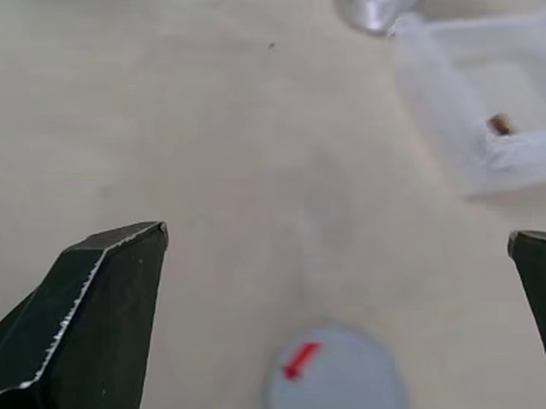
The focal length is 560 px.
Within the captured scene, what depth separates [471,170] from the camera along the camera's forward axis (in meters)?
0.265

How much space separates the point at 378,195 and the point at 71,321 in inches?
8.20

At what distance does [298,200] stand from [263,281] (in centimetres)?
4.5

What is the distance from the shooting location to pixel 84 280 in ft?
0.235

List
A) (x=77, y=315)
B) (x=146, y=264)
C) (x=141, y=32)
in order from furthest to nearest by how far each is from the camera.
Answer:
(x=141, y=32), (x=146, y=264), (x=77, y=315)

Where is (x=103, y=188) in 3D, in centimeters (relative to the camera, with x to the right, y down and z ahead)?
(-7.3, -0.7, 24.6)

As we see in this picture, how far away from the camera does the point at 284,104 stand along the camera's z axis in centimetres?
28.9

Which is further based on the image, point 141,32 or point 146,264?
point 141,32

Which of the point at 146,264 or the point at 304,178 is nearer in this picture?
the point at 146,264

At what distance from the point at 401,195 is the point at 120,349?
201 mm

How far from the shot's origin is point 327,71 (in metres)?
0.308

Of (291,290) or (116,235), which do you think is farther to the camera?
(291,290)

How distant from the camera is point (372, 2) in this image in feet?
1.037

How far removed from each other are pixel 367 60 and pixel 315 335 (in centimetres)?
17.2

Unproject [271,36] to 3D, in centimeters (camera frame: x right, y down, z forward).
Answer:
(-0.1, -9.7, 32.0)

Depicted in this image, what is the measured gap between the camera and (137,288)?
0.284 ft

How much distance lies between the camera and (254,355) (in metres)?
0.208

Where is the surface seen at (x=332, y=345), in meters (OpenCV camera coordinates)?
(0.023, 0.053, 0.213)

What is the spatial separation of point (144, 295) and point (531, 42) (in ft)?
1.053

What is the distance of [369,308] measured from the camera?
0.735 ft

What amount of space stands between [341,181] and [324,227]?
0.028 m

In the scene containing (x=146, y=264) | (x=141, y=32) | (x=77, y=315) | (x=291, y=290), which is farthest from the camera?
(x=141, y=32)

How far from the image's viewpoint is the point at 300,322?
21.8cm
